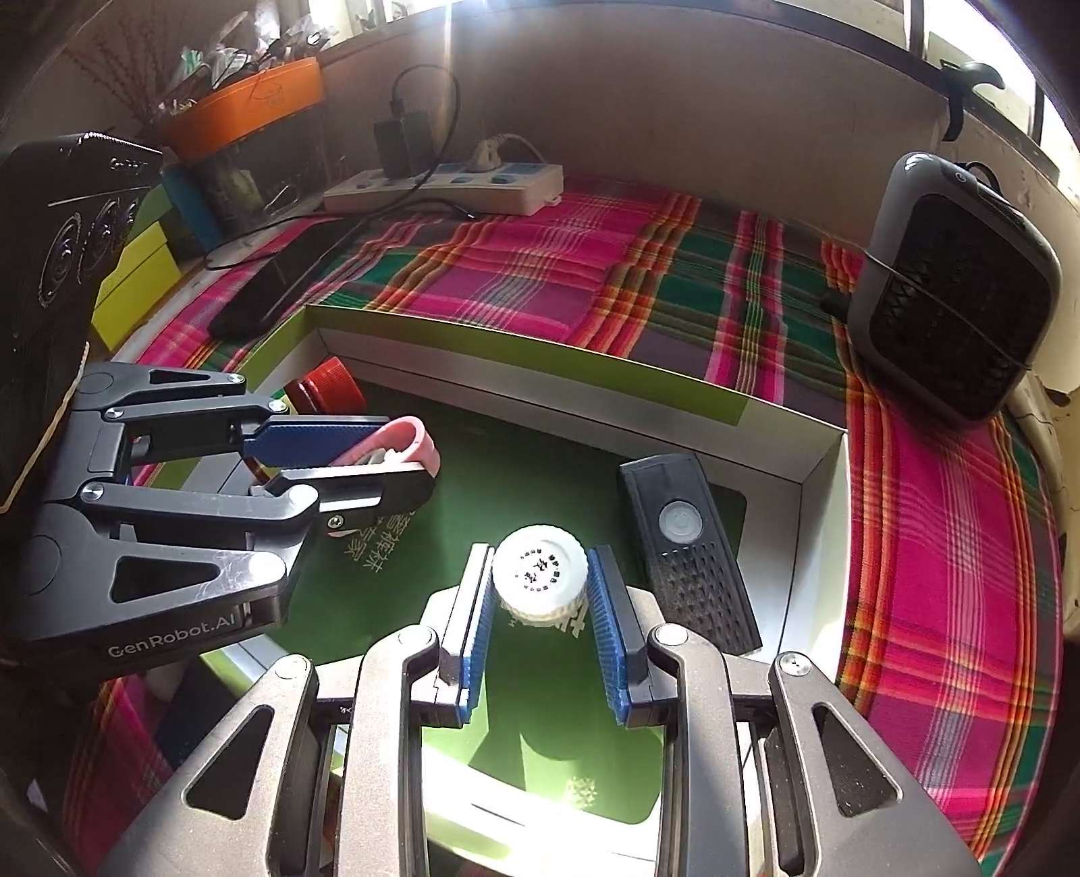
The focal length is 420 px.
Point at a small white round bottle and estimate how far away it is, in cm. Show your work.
Location: (540, 573)
Opposite edges: (531, 626), (553, 526)
Apparent span = √((553 − 531)² + (626 − 526)²) = 102 px
True span ≈ 2.9 cm
Distance from the camera = focal length × true span / apparent span = 420 × 2.9 / 102 = 11.9 cm
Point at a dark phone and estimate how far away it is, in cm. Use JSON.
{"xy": [284, 283], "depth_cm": 24.8}
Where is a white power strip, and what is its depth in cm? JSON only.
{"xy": [446, 186], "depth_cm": 29.1}
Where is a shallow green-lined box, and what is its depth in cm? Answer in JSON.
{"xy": [540, 351], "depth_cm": 14.2}
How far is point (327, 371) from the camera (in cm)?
14.4
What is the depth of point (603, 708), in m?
0.10
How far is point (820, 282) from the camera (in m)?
0.23
